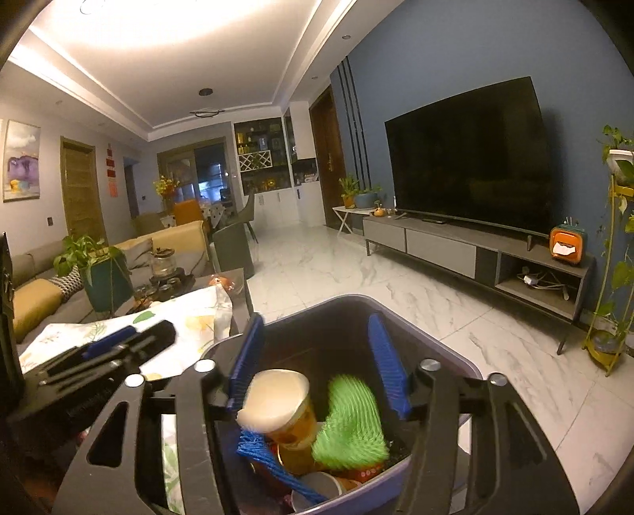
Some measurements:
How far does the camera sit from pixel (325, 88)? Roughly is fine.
approximately 311cm

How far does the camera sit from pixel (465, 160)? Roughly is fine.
approximately 125cm

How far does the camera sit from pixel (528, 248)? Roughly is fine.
approximately 86cm

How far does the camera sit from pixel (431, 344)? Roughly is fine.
approximately 20cm

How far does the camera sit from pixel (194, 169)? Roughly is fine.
approximately 423cm

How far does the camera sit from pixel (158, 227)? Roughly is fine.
approximately 252cm

